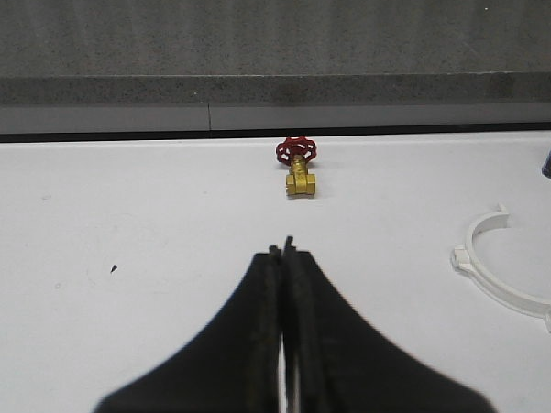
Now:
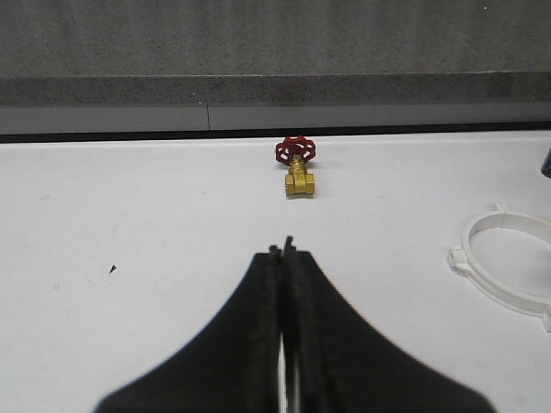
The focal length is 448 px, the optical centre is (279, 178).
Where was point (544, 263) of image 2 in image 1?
[545, 263]
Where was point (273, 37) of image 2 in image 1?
[274, 37]
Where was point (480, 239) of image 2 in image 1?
[483, 239]
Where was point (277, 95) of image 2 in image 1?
[278, 95]
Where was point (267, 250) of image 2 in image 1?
[267, 250]
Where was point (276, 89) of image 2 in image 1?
[277, 89]
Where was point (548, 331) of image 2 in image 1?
[550, 331]
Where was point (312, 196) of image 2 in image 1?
[312, 196]
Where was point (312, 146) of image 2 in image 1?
[313, 147]
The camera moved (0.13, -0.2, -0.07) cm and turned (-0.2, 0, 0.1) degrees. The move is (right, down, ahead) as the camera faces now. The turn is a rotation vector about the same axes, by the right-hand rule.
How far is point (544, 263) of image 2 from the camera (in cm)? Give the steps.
In image 1: (545, 263)
Lens distortion: small
Without the rotation = (545, 263) rotated by (0.2, 0, -0.1) degrees = (545, 261)
Disparity in y = 261 - 263 = -2 px, too small to triangulate
Depth by eye ≈ 45.4 cm
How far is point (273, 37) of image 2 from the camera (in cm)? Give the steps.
In image 1: (274, 37)
Lens distortion: small
Without the rotation = (274, 37) rotated by (0.2, 0, -0.1) degrees = (274, 35)
Disparity in y = 35 - 37 = -2 px, too small to triangulate
Depth by eye ≈ 66.6 cm
